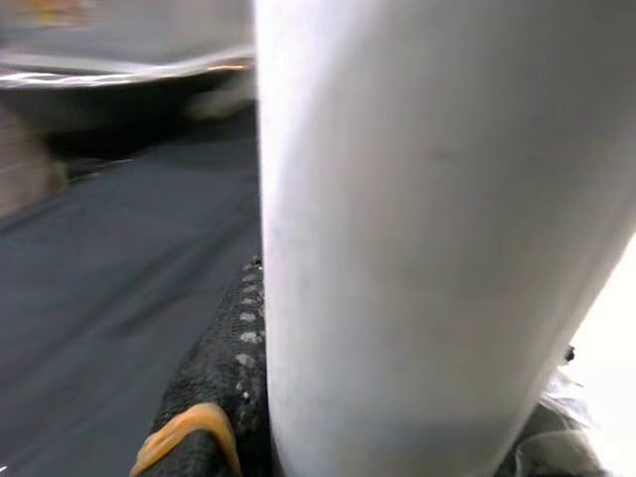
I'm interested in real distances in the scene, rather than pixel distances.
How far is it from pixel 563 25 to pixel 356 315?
0.146ft

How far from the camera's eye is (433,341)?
0.060m

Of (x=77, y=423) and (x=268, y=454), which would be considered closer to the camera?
(x=268, y=454)

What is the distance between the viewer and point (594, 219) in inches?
2.13

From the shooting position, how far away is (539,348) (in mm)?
64

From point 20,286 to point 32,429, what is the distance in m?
0.123

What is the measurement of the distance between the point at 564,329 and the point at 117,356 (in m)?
0.249

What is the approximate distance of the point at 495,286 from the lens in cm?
5.6

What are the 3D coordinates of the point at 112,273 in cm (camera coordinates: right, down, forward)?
(-15.5, 3.2, 30.5)

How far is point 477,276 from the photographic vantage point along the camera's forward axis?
55 mm

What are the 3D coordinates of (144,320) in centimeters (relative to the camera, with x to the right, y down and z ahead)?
(-11.6, 6.0, 27.0)

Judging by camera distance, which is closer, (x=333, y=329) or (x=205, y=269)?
(x=333, y=329)

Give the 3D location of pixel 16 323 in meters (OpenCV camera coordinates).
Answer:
(-0.195, 0.059, 0.260)

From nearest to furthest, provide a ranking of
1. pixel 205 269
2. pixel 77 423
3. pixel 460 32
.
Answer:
pixel 460 32
pixel 77 423
pixel 205 269

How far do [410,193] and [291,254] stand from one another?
0.021 meters

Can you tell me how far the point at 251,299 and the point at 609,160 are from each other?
0.058 meters

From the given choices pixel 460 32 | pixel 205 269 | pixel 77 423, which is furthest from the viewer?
pixel 205 269

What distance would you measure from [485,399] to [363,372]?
0.021 m

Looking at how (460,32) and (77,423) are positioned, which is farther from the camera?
(77,423)

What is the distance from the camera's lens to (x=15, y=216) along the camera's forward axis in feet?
1.176

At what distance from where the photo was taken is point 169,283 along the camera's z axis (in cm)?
30.2

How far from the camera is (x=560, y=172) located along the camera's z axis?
5.0 centimetres

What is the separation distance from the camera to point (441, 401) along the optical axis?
6.4 centimetres
